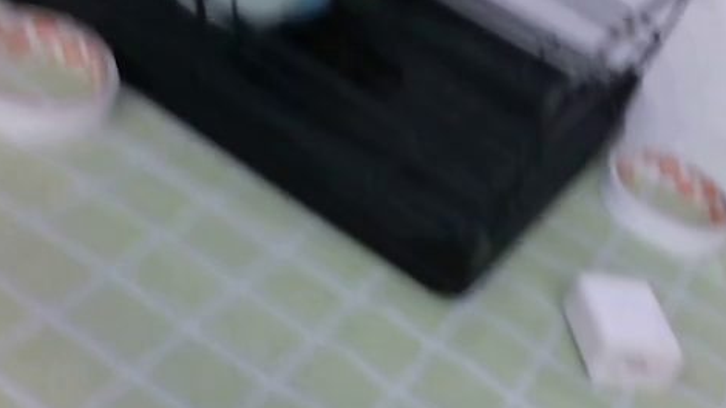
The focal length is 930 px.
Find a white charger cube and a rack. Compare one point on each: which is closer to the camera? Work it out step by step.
White charger cube: pixel (618, 323), depth ≈ 49.3 cm
Rack: pixel (427, 115), depth ≈ 59.2 cm
Depths: 49.3 < 59.2
Closer to the camera: white charger cube
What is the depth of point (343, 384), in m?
0.442
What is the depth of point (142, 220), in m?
0.475
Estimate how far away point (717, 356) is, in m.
0.544
